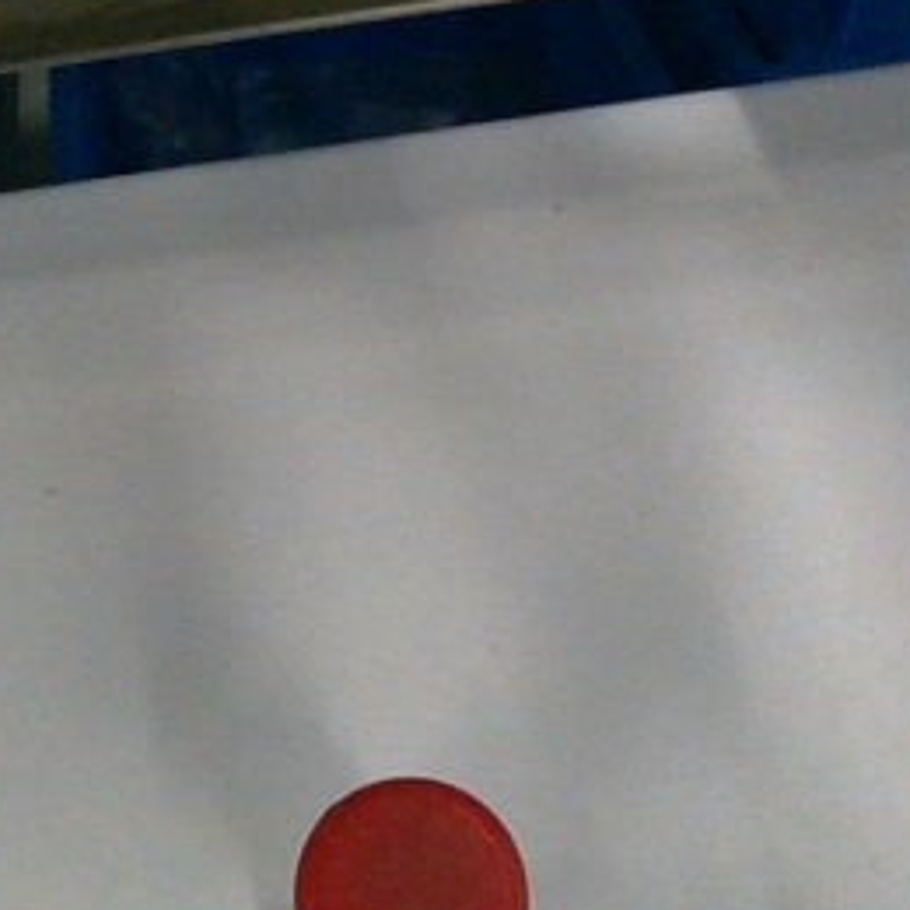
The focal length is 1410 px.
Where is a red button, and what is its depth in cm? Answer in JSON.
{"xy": [407, 901], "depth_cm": 22.6}
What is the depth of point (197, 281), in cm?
39.7
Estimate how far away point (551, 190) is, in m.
0.41
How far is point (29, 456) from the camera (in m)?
0.36
